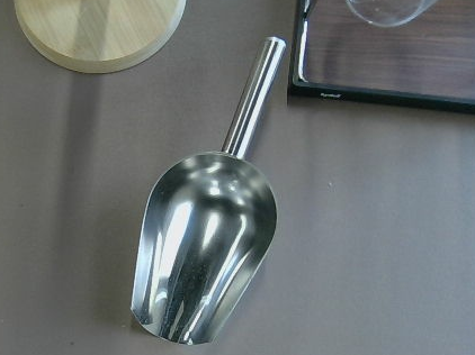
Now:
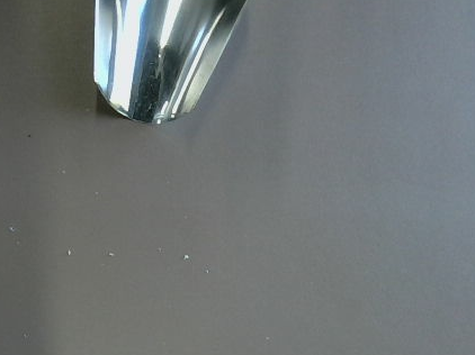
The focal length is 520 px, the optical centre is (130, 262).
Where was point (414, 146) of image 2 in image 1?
out of view
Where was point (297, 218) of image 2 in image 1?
out of view
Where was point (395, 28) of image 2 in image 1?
[394, 279]
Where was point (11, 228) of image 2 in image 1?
out of view
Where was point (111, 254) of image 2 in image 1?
out of view
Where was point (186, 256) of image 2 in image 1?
out of view
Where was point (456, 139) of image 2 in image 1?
out of view
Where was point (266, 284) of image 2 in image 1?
out of view
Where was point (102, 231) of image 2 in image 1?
out of view
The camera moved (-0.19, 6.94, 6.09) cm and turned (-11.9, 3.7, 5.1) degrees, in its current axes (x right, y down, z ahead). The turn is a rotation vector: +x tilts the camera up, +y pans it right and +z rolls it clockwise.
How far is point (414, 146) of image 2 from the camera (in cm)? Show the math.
Same point in image 1: out of view, so can't triangulate
Depth by eye ≈ 35.6 cm
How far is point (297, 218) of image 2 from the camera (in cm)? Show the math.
Same point in image 1: out of view, so can't triangulate
Depth by eye ≈ 35.9 cm
